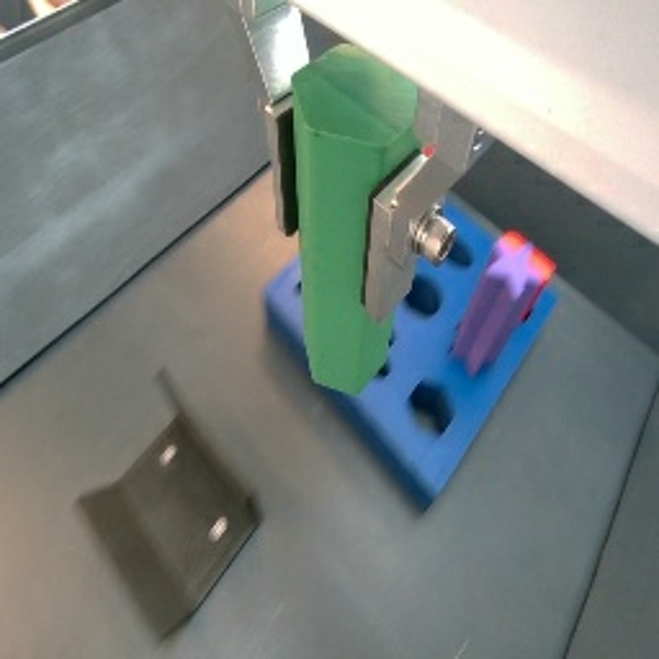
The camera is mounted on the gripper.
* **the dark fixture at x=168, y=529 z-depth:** 366 millimetres
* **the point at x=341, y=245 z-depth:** 129 millimetres
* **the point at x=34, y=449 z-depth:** 397 millimetres
